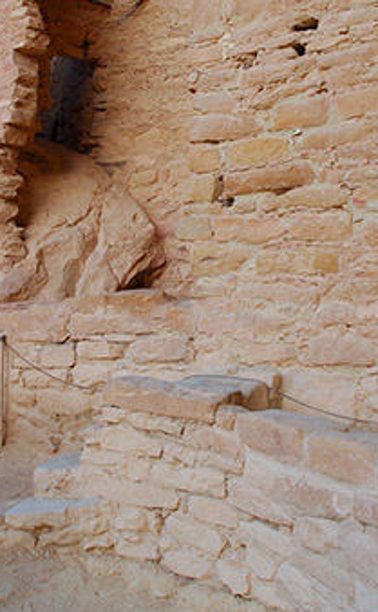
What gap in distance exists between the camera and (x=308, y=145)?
11.6 ft

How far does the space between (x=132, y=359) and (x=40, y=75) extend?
3789mm

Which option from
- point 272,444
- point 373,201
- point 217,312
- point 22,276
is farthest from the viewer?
point 22,276

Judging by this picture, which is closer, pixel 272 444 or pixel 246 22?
pixel 272 444

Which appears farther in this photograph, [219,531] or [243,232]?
[243,232]

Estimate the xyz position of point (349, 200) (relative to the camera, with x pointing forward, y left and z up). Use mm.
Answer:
(3362, -843, 556)

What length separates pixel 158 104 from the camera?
25.5ft

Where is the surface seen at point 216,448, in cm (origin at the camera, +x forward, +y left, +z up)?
(307, -13, -66)

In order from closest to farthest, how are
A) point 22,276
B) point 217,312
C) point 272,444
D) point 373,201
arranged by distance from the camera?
point 272,444, point 373,201, point 217,312, point 22,276

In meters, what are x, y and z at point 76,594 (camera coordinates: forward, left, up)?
(3.31, 0.55, -1.42)

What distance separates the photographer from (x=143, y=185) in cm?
769

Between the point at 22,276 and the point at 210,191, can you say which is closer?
the point at 210,191

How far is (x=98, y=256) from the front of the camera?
6290 millimetres

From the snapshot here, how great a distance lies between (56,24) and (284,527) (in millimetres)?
7097

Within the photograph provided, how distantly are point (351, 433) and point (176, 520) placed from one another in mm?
1096

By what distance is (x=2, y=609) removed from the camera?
3185 millimetres

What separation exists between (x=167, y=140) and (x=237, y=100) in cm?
392

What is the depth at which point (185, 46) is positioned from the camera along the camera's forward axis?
766 cm

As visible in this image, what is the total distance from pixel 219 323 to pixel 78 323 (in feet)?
6.23

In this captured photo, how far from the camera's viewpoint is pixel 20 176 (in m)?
6.26

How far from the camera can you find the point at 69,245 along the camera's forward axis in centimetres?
625

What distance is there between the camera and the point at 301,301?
3.53m

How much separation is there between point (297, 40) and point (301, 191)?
862 mm
